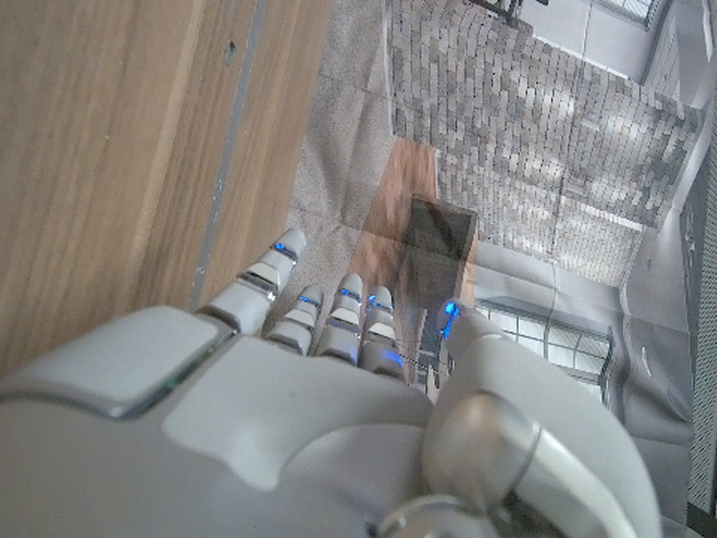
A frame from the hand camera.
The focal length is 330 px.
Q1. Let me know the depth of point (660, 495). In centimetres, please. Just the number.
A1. 55.7

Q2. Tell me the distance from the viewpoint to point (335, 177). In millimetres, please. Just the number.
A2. 570

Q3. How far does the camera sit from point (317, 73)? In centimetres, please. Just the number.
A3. 55.8

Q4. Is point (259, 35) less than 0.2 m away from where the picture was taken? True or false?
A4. False.

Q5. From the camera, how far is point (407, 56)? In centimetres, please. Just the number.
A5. 60.8

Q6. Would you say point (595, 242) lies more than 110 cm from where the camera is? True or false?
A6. False.

